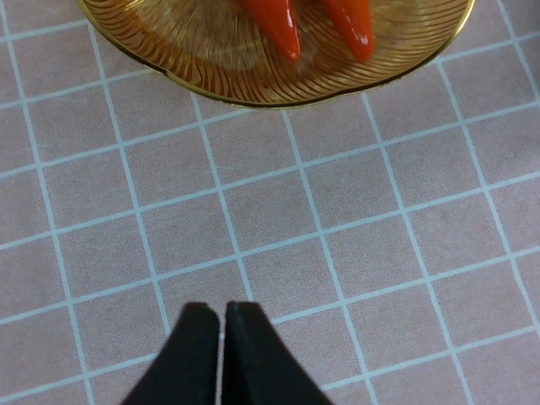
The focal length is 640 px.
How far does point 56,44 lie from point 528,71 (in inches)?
10.76

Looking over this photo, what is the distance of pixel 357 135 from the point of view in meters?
0.37

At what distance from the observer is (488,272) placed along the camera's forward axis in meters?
0.36

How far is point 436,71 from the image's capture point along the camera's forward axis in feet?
1.25

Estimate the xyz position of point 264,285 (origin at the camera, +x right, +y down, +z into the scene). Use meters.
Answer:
(-0.003, 0.045, 0.350)

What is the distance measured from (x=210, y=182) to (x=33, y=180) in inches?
3.91

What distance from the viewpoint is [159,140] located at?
1.179 feet

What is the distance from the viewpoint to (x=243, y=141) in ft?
1.19

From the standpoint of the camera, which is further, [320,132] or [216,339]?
[320,132]

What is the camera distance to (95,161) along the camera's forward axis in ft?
1.16

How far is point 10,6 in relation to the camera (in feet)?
1.20

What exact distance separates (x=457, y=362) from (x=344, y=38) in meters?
0.19

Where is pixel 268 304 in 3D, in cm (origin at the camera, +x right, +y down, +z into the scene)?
(-0.1, 5.5, 34.8)

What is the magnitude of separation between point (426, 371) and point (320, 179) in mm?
115

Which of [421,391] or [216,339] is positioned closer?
[216,339]

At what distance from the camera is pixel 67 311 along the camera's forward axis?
0.34m

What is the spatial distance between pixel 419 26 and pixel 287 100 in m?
0.09

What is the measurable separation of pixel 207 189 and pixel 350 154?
8.3 centimetres

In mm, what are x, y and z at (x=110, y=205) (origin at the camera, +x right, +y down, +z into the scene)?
(-88, 2, 351)

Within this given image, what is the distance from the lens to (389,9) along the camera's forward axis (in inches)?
15.02

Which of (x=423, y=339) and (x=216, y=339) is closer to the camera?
(x=216, y=339)
